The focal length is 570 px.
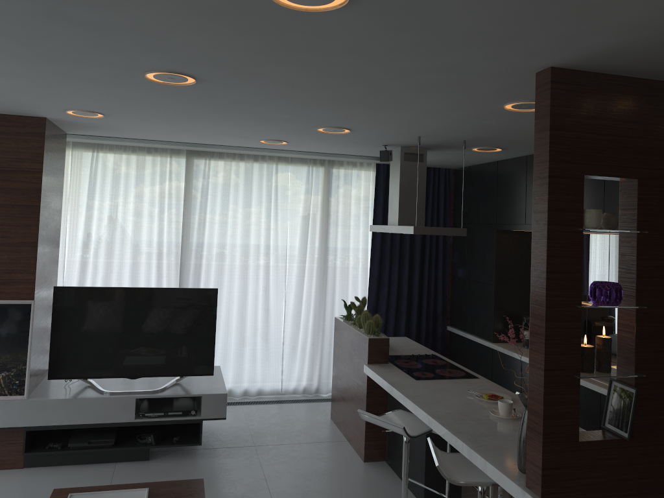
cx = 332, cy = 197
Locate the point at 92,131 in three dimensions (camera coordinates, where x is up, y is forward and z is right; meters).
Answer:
(0.56, 4.89, -2.04)

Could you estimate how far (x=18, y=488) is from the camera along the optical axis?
382cm

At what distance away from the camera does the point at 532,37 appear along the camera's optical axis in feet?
6.86

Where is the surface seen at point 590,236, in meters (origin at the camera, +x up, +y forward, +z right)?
(-0.34, 5.03, 2.27)

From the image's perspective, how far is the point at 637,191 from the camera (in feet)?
8.26

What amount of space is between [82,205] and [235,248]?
157 centimetres

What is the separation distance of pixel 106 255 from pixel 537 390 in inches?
179

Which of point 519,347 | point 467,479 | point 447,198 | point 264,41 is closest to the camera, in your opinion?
point 264,41

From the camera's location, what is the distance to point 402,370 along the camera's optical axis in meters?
4.35

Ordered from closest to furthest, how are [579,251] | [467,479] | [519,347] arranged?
[579,251]
[467,479]
[519,347]

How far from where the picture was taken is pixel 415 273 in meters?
6.44

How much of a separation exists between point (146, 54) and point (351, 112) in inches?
56.7

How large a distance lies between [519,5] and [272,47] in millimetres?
990

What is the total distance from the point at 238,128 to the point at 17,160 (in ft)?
5.31

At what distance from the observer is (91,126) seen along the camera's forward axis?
15.0 ft

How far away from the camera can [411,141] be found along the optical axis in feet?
15.3

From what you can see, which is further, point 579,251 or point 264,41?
point 579,251

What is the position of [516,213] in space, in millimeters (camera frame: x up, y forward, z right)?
(-140, 5312, 1711)

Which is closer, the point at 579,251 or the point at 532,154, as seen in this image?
the point at 579,251

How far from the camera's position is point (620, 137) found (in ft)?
8.22

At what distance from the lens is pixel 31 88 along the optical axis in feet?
10.8

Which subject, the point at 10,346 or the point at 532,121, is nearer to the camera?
the point at 532,121

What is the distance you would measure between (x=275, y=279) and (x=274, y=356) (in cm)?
82
